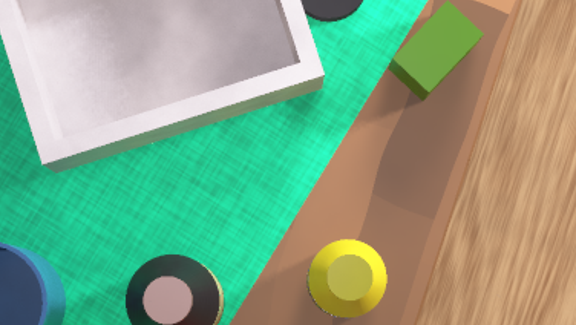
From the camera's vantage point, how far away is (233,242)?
1.271 meters

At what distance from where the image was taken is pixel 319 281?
3.828ft

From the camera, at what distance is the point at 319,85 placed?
1.253 m

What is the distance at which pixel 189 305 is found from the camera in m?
1.104

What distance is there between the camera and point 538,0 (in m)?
2.080

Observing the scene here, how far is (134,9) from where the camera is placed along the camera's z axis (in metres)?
1.282

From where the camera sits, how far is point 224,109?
121.9 centimetres
